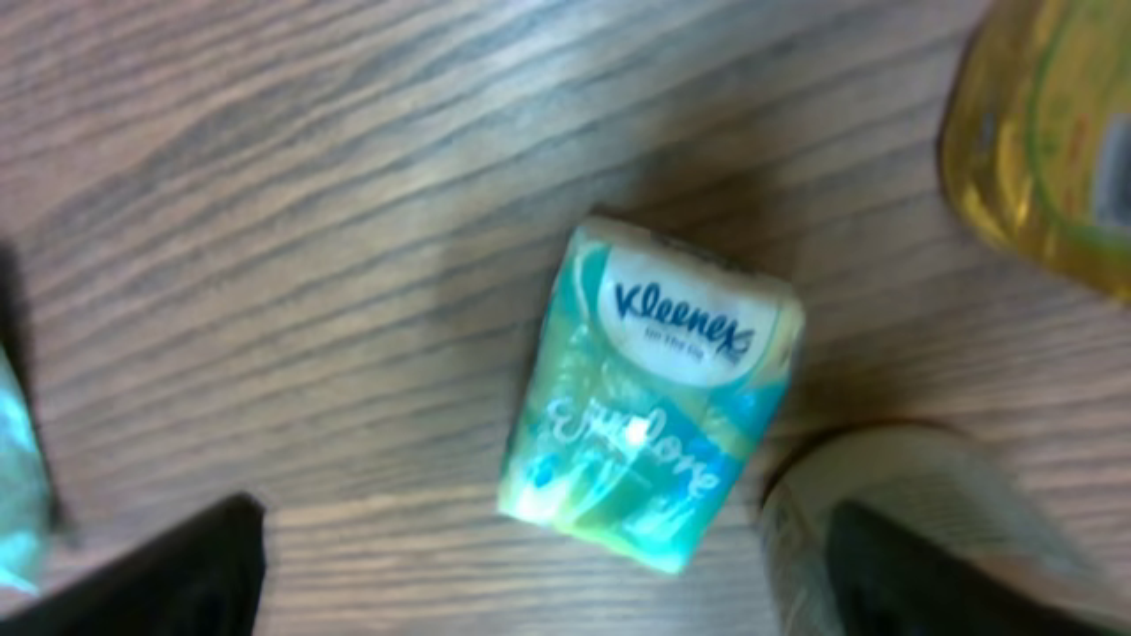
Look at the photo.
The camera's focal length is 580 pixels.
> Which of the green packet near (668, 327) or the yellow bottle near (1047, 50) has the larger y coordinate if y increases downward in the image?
the green packet
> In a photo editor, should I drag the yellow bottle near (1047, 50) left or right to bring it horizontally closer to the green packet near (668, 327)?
left
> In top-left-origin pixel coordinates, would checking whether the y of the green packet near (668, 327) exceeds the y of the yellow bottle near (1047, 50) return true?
yes
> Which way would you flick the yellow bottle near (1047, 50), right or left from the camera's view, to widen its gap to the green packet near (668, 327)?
right
